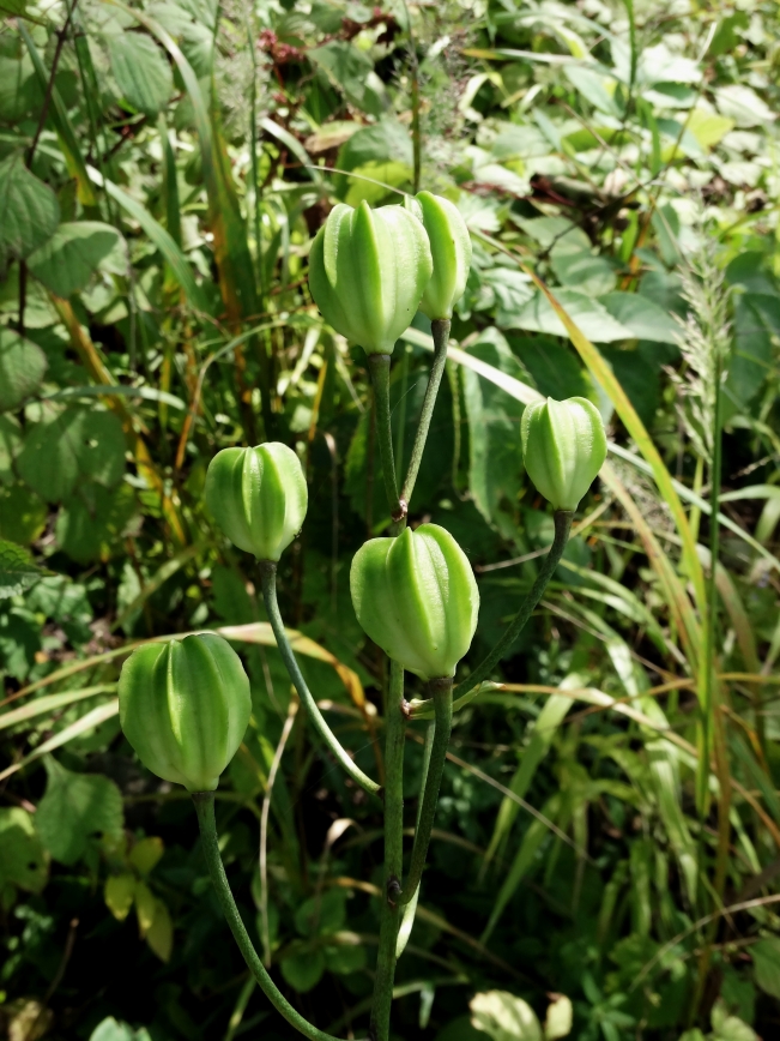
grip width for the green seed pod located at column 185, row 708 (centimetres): 3
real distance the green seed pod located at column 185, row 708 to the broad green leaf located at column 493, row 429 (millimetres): 268
